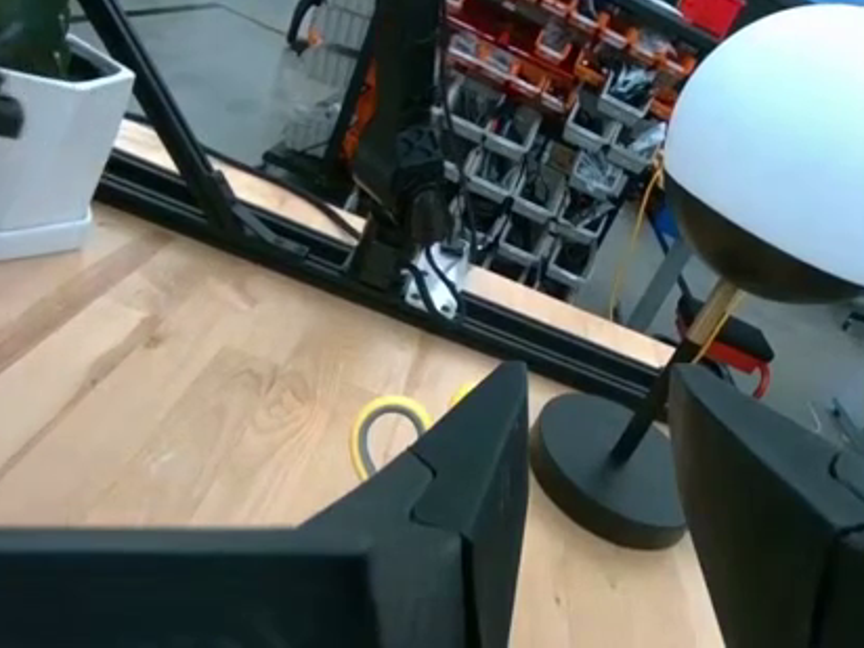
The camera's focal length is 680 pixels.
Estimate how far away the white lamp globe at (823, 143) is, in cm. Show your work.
Actual size ~ 18.3 cm
Opposite edges: (823, 5), (823, 298)
Size in the image = 298 - 5 = 293 px
Depth = focal length * actual size / size in the image = 680 * 18.3 / 293 = 42.5 cm
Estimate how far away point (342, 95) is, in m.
2.674
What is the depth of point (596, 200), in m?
2.278
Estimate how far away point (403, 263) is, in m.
0.637
